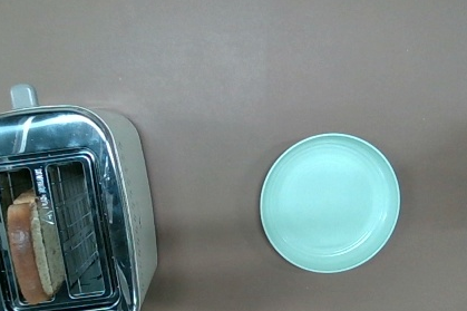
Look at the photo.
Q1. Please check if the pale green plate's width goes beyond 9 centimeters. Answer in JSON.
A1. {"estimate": true}

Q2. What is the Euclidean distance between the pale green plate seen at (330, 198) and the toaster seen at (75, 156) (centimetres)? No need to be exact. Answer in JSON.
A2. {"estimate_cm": 36}

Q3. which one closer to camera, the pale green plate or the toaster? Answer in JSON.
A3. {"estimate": "toaster"}

